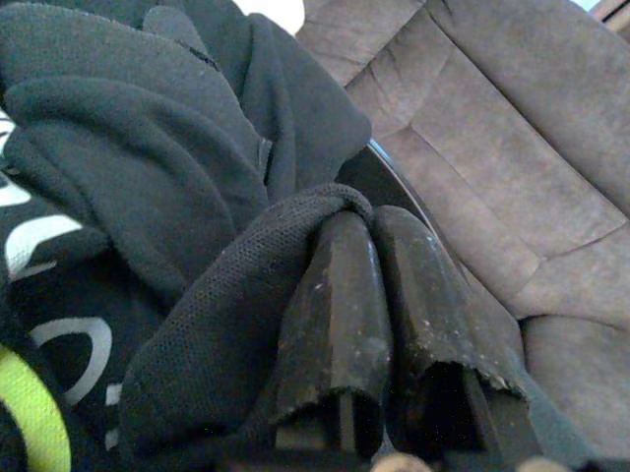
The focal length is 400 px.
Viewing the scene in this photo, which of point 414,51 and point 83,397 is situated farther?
point 414,51

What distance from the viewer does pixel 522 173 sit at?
833mm

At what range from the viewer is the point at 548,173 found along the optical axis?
0.835 m

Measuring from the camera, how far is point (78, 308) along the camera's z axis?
0.088 metres

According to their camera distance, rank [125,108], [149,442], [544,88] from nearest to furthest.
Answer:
[149,442] < [125,108] < [544,88]

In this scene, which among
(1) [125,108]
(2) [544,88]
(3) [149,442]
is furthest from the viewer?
(2) [544,88]

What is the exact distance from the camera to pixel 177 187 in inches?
4.21

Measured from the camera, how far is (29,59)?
0.101 meters

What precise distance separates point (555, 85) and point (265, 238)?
91.2 centimetres

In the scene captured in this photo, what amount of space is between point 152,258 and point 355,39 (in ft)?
2.734

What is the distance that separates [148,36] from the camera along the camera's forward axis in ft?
0.398

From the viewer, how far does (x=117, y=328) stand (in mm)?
93

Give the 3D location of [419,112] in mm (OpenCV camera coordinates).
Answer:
(217, -248, 827)

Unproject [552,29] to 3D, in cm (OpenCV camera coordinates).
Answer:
(46.4, -39.6, 77.7)

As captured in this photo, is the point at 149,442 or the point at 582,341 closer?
the point at 149,442

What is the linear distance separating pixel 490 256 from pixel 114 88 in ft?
2.928

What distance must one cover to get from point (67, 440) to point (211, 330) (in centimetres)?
3.5

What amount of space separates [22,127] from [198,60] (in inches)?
2.38

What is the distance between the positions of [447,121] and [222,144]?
78.8 centimetres

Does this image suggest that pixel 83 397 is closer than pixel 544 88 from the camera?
Yes

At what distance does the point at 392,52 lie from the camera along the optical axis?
82.3 centimetres

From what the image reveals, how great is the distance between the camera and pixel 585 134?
31.83 inches

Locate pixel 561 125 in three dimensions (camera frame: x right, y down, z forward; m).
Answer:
(0.505, -0.219, 0.814)
